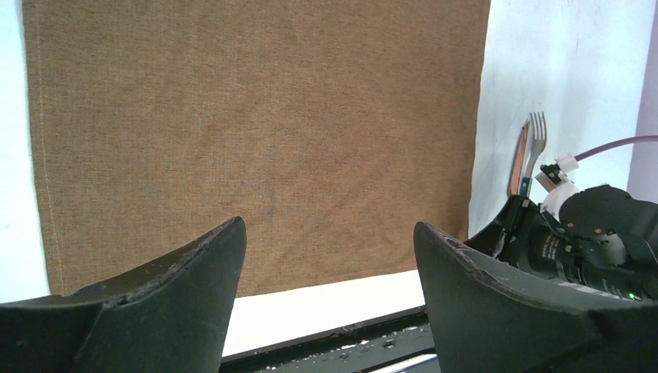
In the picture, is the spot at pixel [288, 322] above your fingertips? No.
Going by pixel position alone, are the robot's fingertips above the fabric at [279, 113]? No.
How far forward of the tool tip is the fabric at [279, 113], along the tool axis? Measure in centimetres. Approximately 18.9 centimeters.
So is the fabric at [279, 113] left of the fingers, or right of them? Pretty sure it's left.
